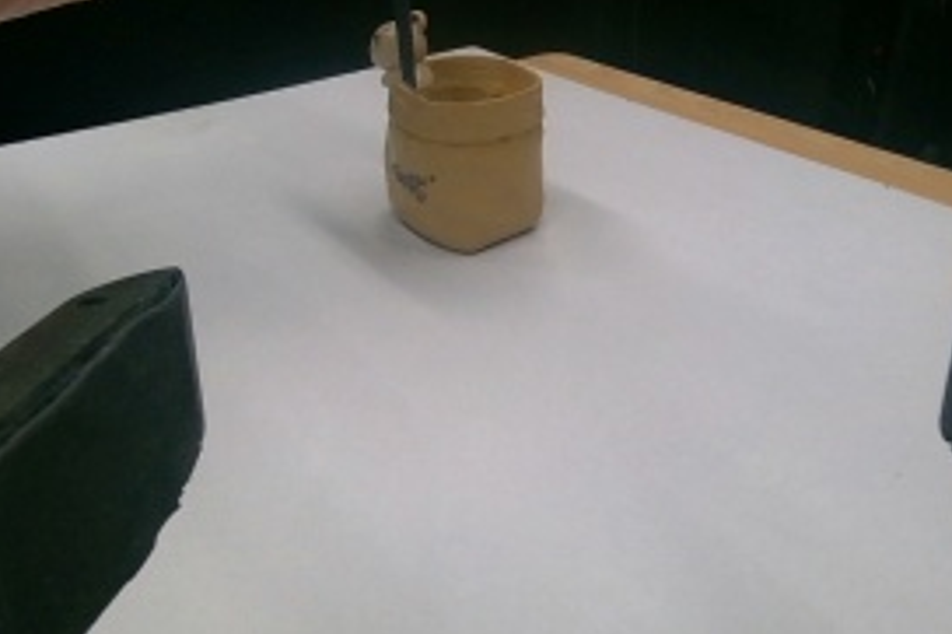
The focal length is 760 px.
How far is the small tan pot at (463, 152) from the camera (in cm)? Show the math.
Actual span ≈ 7.4 cm
Opposite edges: (386, 140), (540, 140)
Span in the image = 540 - 386 = 154 px
Distance from the camera = focal length · actual span / span in the image = 760 · 7.4 / 154 = 36.5 cm
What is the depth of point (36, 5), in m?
0.30
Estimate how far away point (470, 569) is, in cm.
21.5
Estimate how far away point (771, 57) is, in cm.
159.5
